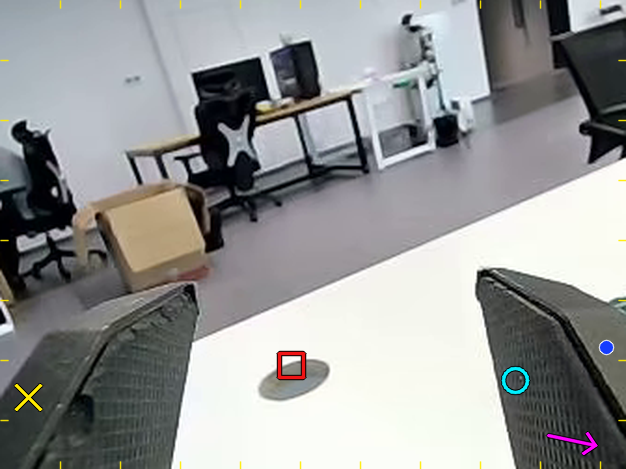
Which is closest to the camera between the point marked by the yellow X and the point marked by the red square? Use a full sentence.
Between the point marked by the yellow X and the point marked by the red square, the one more in the foreground is the point marked by the yellow X.
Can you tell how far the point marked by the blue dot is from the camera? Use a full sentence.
From the viewpoint of this photo, the point marked by the blue dot is 6.6 cm away.
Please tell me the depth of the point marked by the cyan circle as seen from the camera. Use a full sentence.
The range from the camera to the point marked by the cyan circle is 8.4 cm.
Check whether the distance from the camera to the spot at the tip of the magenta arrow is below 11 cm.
yes
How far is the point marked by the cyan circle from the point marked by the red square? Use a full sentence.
The distance separating the point marked by the cyan circle and the point marked by the red square is roughly 38.4 cm.
